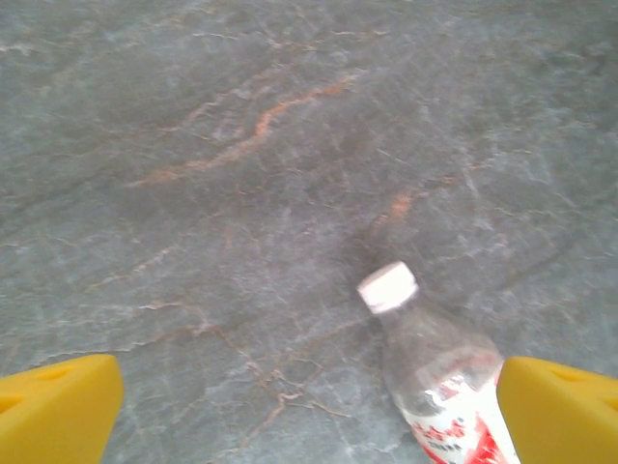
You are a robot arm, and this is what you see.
[request] For this image, is the red-labelled bottle at x=439, y=388 less than 40cm away from the camera?
[reply] yes
[request] point x=346, y=75 vs point x=363, y=399, which is further away
[reply] point x=346, y=75
[request] Tell me the distance from the viewpoint to point x=236, y=222.
[reply] 25.1cm
